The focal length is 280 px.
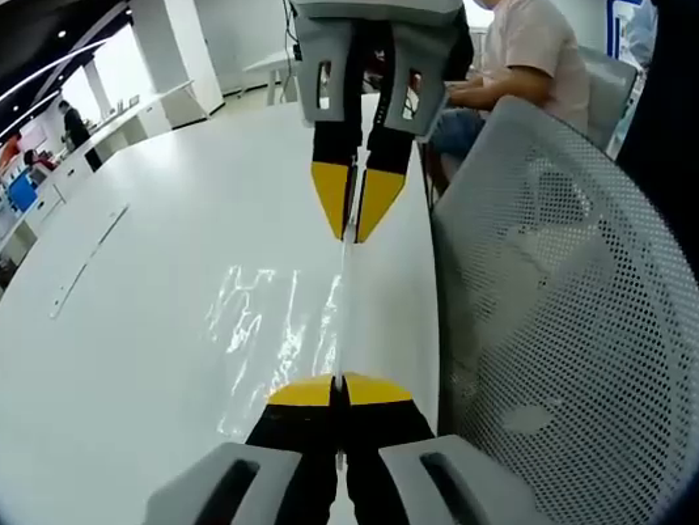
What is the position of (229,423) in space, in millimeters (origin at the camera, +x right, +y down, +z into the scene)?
(-95, 134, 185)

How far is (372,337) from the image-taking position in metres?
0.227

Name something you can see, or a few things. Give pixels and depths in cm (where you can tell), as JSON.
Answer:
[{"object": "clear plastic zip bag", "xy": [278, 318]}, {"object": "pale shirt", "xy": [536, 42]}, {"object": "white table", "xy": [130, 350], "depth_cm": 23.2}]

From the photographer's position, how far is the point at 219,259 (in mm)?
309

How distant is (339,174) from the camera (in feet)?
0.490

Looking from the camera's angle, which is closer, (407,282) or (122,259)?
(407,282)

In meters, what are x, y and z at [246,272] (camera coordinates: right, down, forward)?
(-0.112, 0.012, 0.290)

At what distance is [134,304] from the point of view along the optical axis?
0.276m

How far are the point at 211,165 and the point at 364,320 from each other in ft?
1.507

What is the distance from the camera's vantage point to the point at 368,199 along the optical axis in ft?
0.503

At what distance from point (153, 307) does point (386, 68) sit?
33.6 centimetres

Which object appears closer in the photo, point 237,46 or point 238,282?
point 238,282

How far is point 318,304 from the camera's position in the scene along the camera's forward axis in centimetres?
25.4

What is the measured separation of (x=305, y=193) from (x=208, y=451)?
0.330 metres

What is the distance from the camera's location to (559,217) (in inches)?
5.79

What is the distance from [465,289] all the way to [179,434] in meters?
0.285

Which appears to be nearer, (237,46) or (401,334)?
(401,334)

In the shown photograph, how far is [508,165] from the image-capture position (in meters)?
0.200
